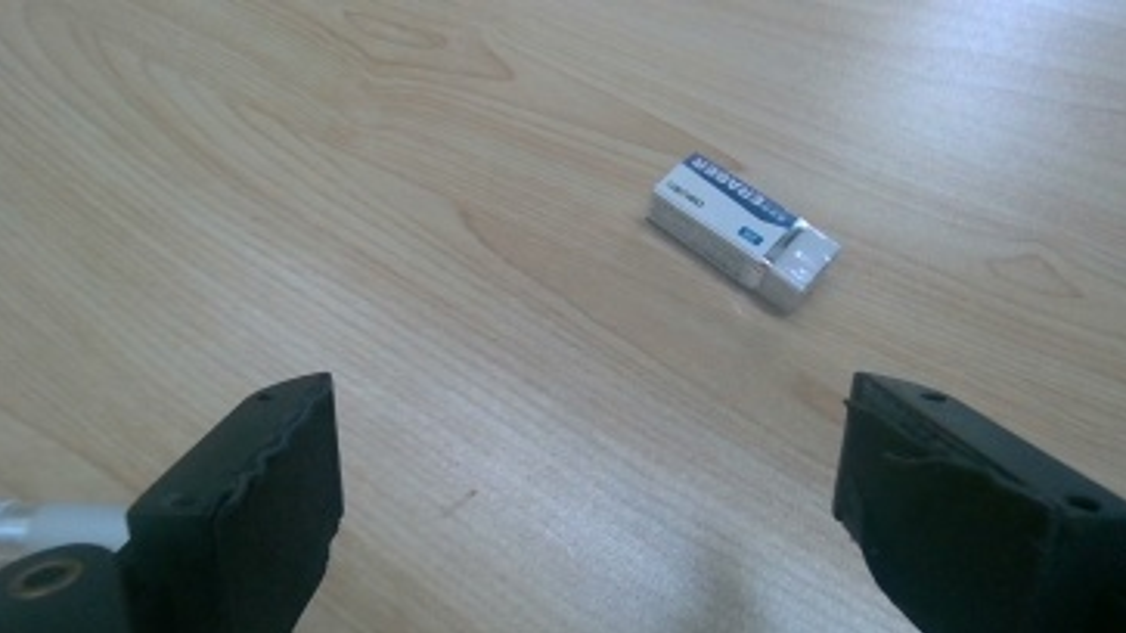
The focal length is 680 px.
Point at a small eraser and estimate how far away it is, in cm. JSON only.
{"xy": [711, 209], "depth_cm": 15.9}
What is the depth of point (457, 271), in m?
0.166
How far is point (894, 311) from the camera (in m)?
0.158
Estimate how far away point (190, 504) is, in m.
0.065
